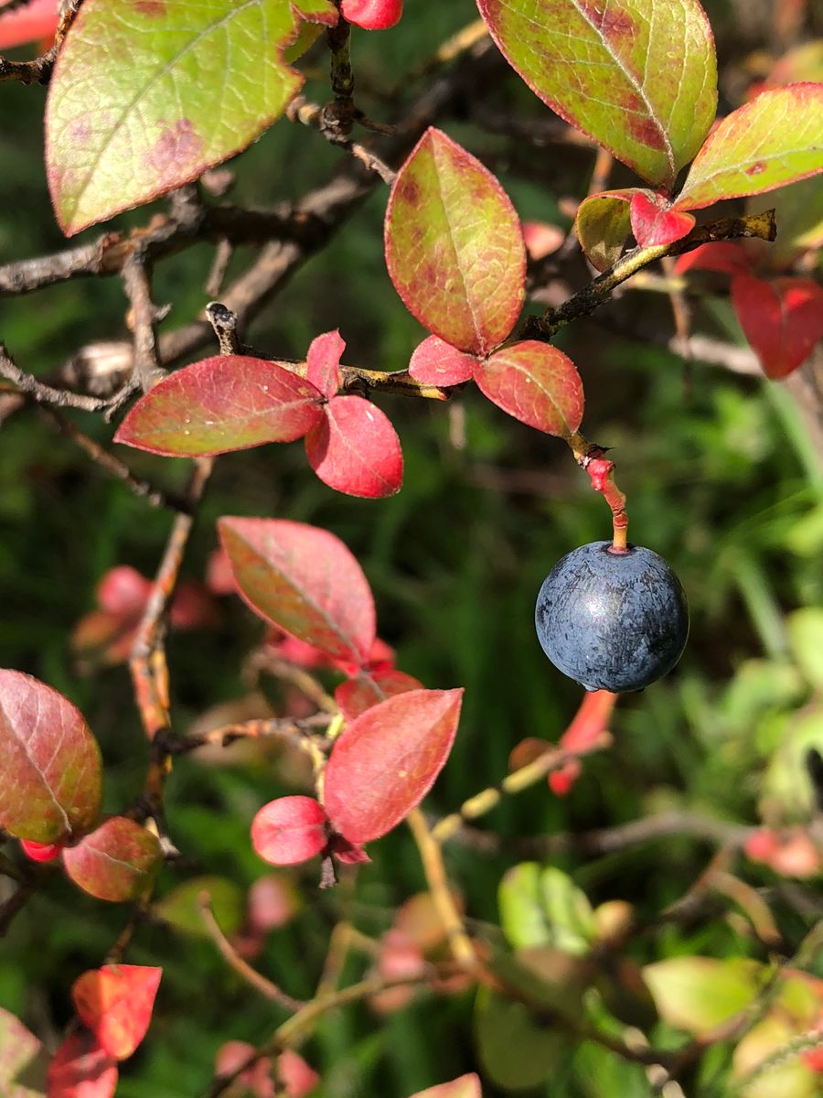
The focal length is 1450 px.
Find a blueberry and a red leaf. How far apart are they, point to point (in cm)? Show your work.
Blueberry: at (613, 617), depth ≈ 9.7 cm
Red leaf: at (455, 245), depth ≈ 9.2 cm
Difference across the image ≈ 2.6 cm
Depth difference = 9.7 - 9.2 = 0.5 cm
Distance = √(difference across the image² + depth difference²) = √(2.6² + 0.5²) = 2.6 cm
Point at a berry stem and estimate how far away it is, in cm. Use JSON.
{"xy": [603, 485], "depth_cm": 9.1}
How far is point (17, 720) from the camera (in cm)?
10.1
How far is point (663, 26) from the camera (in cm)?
9.2
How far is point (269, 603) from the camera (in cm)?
11.5
